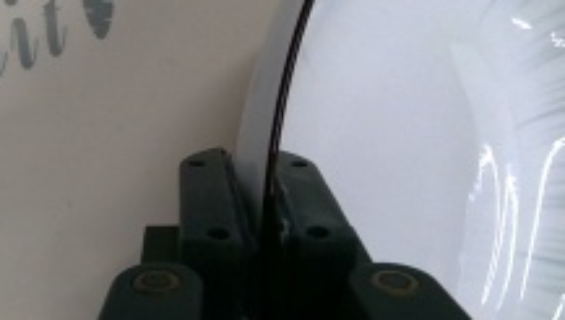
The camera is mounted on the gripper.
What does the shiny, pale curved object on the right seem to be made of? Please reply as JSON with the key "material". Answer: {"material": "glazed ceramic"}
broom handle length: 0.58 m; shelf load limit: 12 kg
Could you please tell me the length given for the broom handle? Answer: 0.58 m
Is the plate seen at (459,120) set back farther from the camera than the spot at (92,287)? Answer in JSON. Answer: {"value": true}
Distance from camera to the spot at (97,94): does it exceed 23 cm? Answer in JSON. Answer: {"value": false}
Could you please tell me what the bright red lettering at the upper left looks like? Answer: The lettering is grey, not red.
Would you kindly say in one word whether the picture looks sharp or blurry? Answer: Blurry
